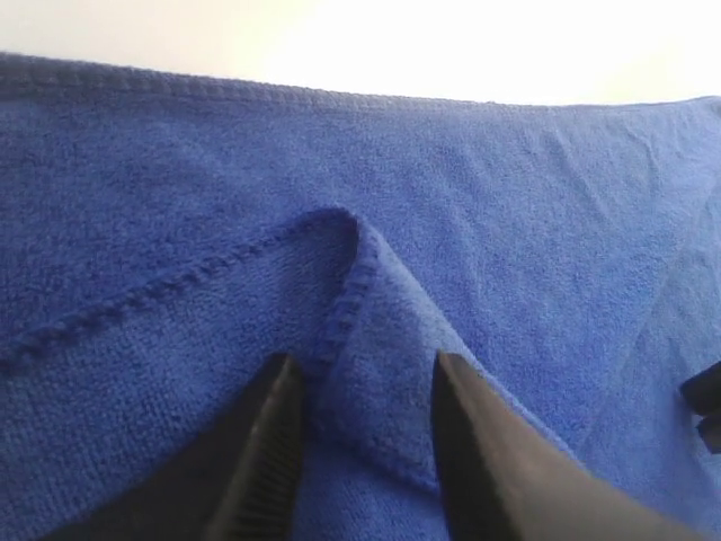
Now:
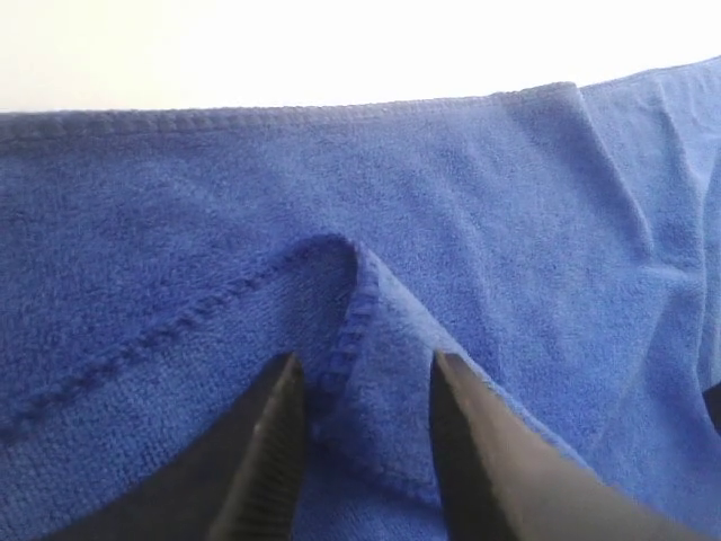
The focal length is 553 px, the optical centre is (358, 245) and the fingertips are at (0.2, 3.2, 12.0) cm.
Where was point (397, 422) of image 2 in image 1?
[389, 395]
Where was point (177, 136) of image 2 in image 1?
[189, 101]
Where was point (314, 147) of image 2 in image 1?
[320, 129]
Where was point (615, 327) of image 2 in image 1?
[605, 327]
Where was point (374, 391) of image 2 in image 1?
[368, 362]
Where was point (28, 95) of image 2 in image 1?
[48, 42]
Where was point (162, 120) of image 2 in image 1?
[177, 83]
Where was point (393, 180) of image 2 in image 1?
[393, 170]
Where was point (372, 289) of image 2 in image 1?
[371, 261]
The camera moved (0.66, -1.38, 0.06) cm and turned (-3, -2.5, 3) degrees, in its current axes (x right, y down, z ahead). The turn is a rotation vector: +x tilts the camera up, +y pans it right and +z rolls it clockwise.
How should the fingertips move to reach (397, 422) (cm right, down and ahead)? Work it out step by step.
In image 1: (389, 395)
Lens distortion: small
Corrected for the turn = (389, 395) rotated by (3, 2.5, -3) degrees = (420, 362)
Disparity in y = 362 - 422 = -60 px
Pixels from centre = 362 - 245 = 117 px
Depth = (focal length * move down - pixels from centre * move ahead) / disparity = (553 * (-1.38) - 117 * 0.06) / (-60) = (-763.14 - 7.02) / (-60) = -770.16 / (-60) = 12.8 cm
Right of the camera = (x - centre x) * depth / focal length = (397 - 358) * 12.8 / 553 = 0.9 cm
Down from the camera = (y - centre y) * depth / focal length = (422 - 245) * 12.8 / 553 = 4.1 cm
From the fingertips = (right, down, depth) - fingertips = (0.9, 4.1, 12.8) - (0.2, 3.2, 12.0) = (0.7, 0.9, 0.8) cm
Between the fingers? maybe
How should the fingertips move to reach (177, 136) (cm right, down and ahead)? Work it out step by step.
In image 1: (189, 101)
Lens distortion: small
Corrected for the turn = (189, 101) rotated by (3, 2.5, -3) degrees = (205, 80)
Disparity in y = 80 - 136 = -56 px
Pixels from centre = 80 - 245 = -165 px
Depth = (focal length * move down - pixels from centre * move ahead) / disparity = (553 * (-1.38) - (-165) * 0.06) / (-56) = (-763.14 - (-9.9)) / (-56) = -753.24 / (-56) = 13.5 cm
Right of the camera = (x - centre x) * depth / focal length = (177 - 358) * 13.5 / 553 = -4.4 cm
Down from the camera = (y - centre y) * depth / focal length = (136 - 245) * 13.5 / 553 = -2.7 cm
From the fingertips = (right, down, depth) - fingertips = (-4.4, -2.7, 13.5) - (0.2, 3.2, 12.0) = (-4.6, -5.9, 1.5) cm
Between the fingers? no
